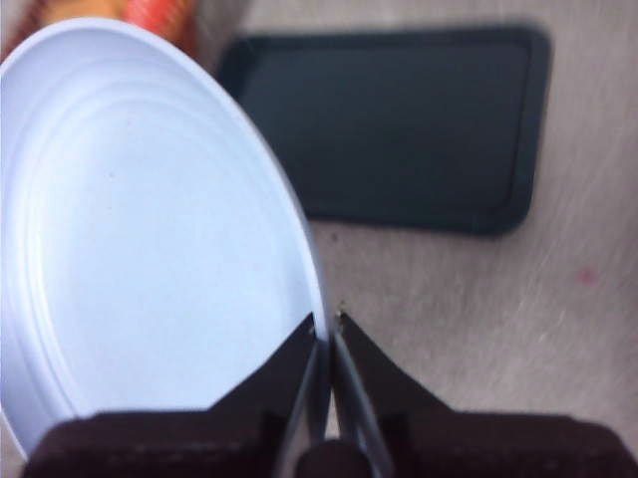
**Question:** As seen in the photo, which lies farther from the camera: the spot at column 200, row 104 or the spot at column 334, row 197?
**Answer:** The spot at column 334, row 197

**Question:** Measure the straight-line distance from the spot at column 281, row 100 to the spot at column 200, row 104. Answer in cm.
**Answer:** 24.3 centimeters

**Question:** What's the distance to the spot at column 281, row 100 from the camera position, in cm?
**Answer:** 37.5 centimeters

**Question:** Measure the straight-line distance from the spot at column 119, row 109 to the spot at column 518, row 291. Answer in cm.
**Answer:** 23.7 centimeters

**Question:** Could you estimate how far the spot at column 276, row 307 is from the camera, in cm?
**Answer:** 14.9 centimeters

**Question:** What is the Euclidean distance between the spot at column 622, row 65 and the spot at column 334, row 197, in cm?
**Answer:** 21.1 centimeters

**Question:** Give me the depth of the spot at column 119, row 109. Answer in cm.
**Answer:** 16.2 centimeters

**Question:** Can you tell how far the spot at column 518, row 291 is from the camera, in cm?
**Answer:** 27.7 centimeters

